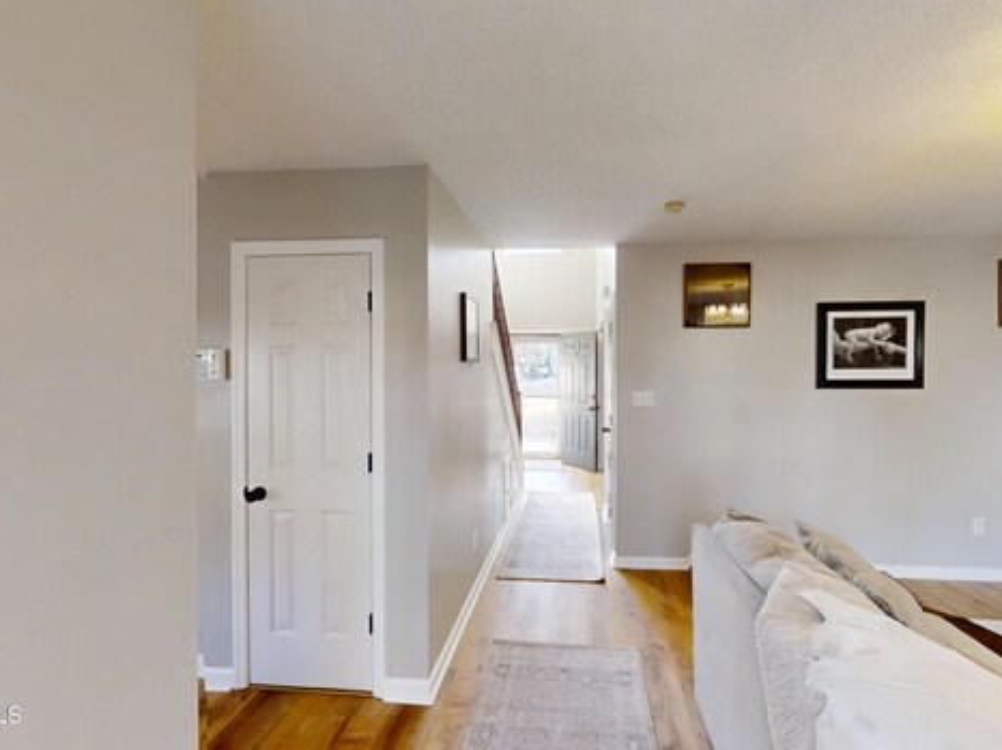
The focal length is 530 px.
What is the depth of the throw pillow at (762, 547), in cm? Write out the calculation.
Edges: (713, 524), (826, 572)
Actual size: about 38.4 cm
Size in the image = sqrt((826 - 713)^2 + (572 - 524)^2) = 123 px
Distance from the camera = focal length * actual size / size in the image = 530 * 38.4 / 123 = 165.5 cm
